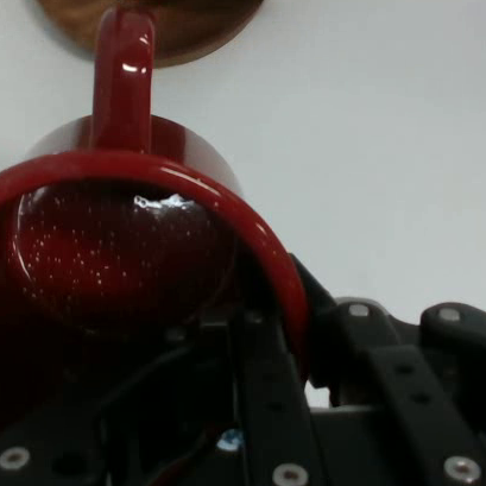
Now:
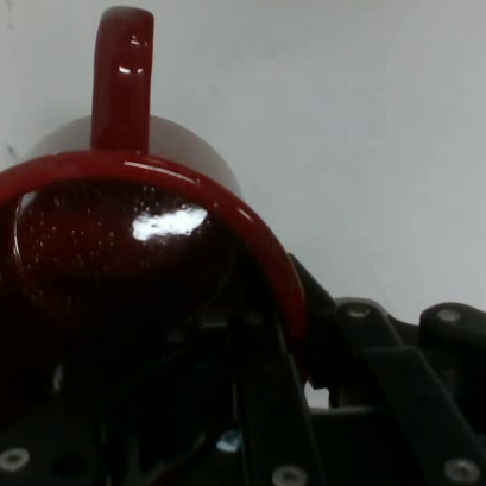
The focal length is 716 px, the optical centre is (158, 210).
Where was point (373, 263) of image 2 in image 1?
hidden
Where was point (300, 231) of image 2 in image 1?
hidden
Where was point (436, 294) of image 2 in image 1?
hidden
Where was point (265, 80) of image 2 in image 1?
hidden
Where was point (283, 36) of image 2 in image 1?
hidden
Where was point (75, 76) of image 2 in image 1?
out of view
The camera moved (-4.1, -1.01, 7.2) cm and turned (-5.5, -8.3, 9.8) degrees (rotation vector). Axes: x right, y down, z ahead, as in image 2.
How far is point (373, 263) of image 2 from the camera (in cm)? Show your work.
In image 1: hidden, so can't triangulate
Depth by eye ~ 30.5 cm
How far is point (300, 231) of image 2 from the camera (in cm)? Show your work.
In image 1: hidden, so can't triangulate
Depth by eye ~ 30.9 cm
